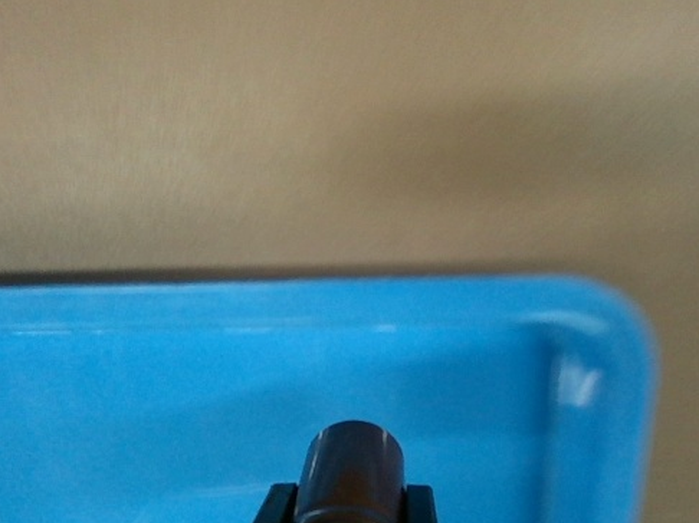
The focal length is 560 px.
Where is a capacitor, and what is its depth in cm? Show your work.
Location: (348, 497)
Opposite edges: (294, 518), (403, 518)
Apparent span = 403 - 294 = 109 px
True span: about 2.6 cm
Distance = focal length * true span / apparent span = 560 * 2.6 / 109 = 13.4 cm
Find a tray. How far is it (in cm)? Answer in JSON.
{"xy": [134, 407], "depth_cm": 22.2}
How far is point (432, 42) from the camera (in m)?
0.184
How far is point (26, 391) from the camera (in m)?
0.220
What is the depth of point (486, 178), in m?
0.197
